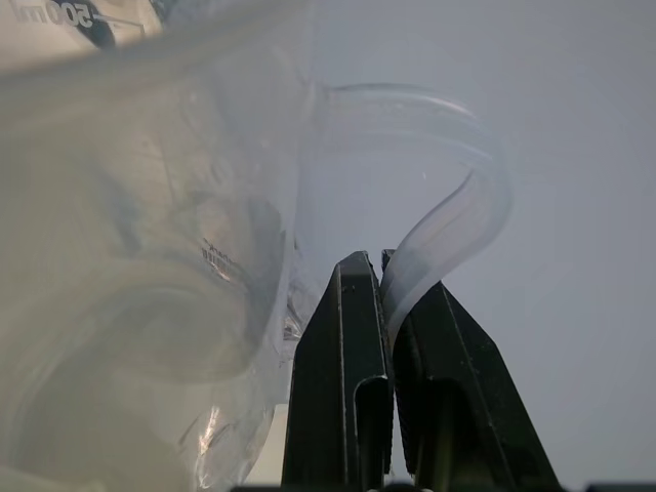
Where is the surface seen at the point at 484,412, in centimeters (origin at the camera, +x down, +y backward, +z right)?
(2.4, -5.8, 2.3)

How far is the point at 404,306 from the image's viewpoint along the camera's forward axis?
0.07m

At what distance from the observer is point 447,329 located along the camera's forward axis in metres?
0.07

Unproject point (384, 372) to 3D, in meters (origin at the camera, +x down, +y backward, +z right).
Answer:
(0.019, -0.062, 0.009)

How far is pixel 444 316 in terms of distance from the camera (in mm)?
70

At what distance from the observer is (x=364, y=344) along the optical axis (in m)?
0.07

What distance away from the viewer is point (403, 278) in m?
0.08

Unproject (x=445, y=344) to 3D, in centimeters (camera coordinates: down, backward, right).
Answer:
(1.6, -6.6, 2.0)

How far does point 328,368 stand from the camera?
0.209ft

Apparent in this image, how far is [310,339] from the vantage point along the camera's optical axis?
0.228 feet

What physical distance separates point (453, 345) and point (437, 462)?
2.0cm

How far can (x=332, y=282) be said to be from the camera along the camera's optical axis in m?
0.08

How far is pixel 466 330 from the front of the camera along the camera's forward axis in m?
0.07
